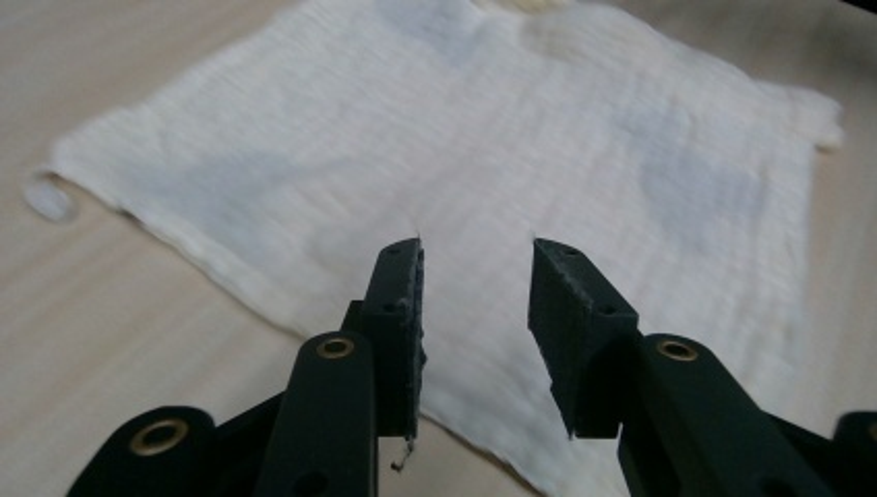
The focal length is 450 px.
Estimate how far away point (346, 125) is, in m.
0.216
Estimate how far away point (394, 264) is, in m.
0.093
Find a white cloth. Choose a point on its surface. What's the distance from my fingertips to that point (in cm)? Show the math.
Where the fingertips would meet: at (476, 278), depth ≈ 11.4 cm
White cloth: at (476, 127), depth ≈ 22.1 cm
Ahead = object depth - fingertip depth = 22.1 - 11.4 = 10.7 cm
Right of the fingertips ≈ 0.9 cm
Down from the fingertips ≈ -6.7 cm
Total distance = √(ahead² + right² + down²) = √(10.7² + 0.9² + (-6.7)²) = 12.7 cm
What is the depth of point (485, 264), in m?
0.182
